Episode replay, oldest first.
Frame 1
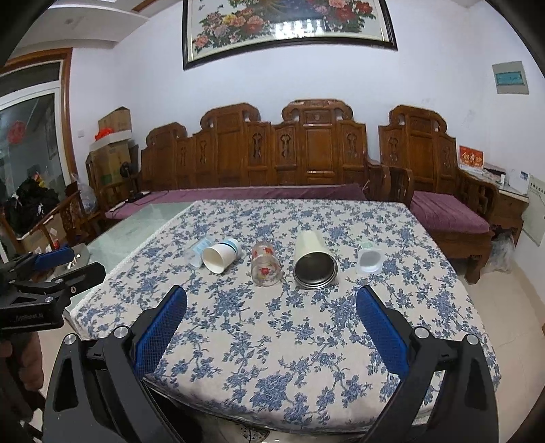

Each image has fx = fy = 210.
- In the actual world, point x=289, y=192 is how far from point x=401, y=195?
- about 69.8 cm
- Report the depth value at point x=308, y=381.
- about 24.4 cm
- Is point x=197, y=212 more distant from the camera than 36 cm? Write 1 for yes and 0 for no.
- 1
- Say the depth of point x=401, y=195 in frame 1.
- about 94.6 cm
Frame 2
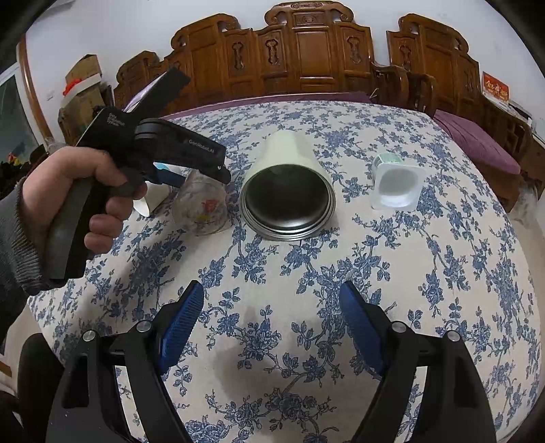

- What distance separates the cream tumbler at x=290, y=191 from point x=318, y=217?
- about 4.2 cm
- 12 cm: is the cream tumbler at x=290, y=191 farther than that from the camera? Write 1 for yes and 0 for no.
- 1
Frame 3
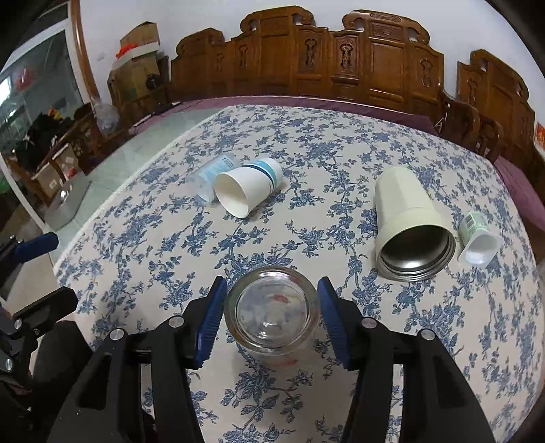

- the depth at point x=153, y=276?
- about 24.5 cm
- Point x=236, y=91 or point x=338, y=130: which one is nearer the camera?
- point x=338, y=130
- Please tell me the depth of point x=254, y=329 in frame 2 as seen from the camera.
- about 16.8 cm
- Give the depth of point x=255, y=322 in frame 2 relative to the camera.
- about 17.2 cm
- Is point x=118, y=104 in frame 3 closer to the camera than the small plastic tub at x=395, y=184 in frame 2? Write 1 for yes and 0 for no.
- 0
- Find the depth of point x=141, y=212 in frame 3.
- about 33.9 cm
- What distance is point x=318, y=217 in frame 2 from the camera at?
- about 21.5 cm
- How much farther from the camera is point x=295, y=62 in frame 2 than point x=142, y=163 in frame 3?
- 44.3 cm
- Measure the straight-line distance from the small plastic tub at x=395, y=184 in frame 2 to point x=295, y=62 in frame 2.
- about 117.5 cm
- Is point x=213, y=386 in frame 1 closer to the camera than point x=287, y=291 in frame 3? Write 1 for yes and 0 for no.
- 0
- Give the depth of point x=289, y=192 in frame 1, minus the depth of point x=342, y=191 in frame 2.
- 107.8 cm
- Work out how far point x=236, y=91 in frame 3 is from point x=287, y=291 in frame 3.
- about 159.5 cm
